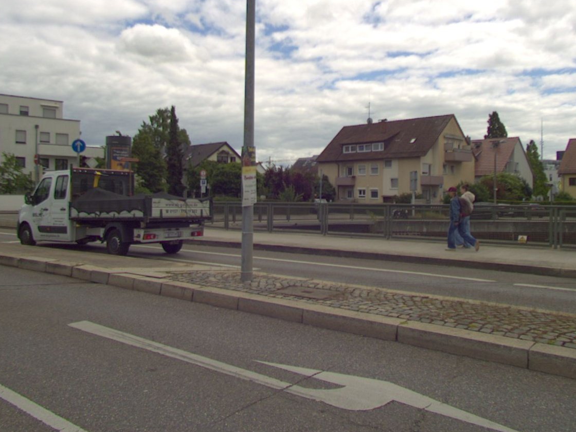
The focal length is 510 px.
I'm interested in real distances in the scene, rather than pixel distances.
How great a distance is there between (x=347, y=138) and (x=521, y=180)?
2361 centimetres

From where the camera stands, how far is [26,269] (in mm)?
9759

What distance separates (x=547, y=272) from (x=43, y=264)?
9786 millimetres

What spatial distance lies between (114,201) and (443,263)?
26.1ft

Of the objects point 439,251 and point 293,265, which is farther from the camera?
point 439,251

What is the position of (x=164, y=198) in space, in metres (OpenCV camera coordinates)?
(-2.93, -0.40, 12.18)

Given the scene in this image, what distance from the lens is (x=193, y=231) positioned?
1186 cm

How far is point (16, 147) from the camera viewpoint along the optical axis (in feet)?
180

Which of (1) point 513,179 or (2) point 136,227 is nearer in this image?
(2) point 136,227

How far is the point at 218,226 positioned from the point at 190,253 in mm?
1453

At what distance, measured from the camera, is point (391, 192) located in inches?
2307

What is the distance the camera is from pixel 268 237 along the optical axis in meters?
17.7

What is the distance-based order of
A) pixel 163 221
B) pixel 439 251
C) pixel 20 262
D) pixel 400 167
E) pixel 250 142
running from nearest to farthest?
1. pixel 250 142
2. pixel 20 262
3. pixel 163 221
4. pixel 439 251
5. pixel 400 167

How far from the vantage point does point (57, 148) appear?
57.0m

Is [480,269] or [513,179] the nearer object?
[480,269]

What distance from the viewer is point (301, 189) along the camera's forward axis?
56402mm

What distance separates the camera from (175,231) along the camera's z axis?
38.3 feet

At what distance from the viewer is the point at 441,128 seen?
57.3 metres

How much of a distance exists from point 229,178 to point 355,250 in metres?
38.8

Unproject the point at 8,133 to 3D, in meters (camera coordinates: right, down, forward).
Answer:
(-30.21, -8.64, 54.35)

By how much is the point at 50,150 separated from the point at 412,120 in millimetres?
42303

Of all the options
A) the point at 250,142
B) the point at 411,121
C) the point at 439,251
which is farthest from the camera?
the point at 411,121

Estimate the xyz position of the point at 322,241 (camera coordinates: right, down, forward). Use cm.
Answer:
(108, 77, 1609)
